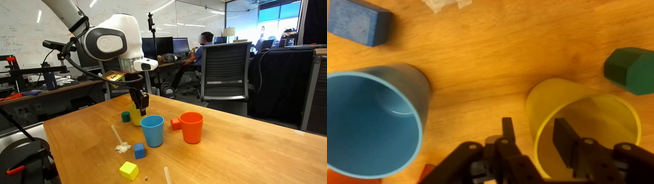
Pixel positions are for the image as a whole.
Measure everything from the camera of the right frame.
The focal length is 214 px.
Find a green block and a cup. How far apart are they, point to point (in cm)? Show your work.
Green block: at (646, 73), depth ≈ 18.5 cm
Cup: at (549, 93), depth ≈ 17.8 cm
Offset across the image ≈ 8.7 cm
Depth offset = 18.5 - 17.8 = 0.7 cm
Total distance = √(offset across the image² + depth offset²) = √(8.7² + 0.7²) = 8.7 cm
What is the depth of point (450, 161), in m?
0.106
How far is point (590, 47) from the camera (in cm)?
21.5
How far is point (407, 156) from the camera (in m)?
0.159
